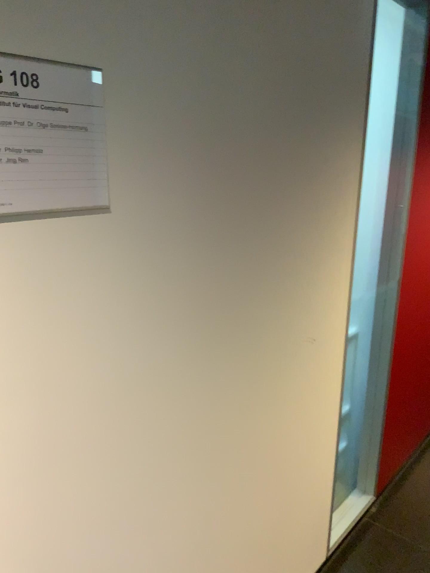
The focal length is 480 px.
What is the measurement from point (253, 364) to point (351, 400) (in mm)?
1077

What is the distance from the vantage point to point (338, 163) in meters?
1.37

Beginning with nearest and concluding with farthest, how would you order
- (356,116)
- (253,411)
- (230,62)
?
(230,62) < (253,411) < (356,116)

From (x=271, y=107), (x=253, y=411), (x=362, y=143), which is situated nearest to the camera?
(x=271, y=107)

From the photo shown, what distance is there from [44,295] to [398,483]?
2299 mm

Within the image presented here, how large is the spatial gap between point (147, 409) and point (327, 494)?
3.58 ft

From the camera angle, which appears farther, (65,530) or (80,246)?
(65,530)

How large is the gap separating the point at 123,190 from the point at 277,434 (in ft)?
2.93

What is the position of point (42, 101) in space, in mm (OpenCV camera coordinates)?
(-245, -257, 681)

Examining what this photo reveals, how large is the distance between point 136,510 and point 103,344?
39 centimetres

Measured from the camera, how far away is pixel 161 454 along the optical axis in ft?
3.33

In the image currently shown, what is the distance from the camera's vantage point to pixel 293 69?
115cm

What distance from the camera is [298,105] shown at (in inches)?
46.5

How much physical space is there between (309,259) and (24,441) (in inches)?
35.2

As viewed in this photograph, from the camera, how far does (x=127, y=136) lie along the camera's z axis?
0.81m

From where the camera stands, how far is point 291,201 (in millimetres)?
1235

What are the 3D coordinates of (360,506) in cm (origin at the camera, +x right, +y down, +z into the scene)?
(67, 103, 217)

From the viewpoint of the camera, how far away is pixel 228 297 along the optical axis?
3.61 ft

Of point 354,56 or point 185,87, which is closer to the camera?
point 185,87

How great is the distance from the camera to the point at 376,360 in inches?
81.9

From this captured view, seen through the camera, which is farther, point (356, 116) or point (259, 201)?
point (356, 116)

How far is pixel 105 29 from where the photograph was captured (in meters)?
0.75

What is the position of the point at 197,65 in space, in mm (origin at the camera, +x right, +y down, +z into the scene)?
(-32, -402, 890)
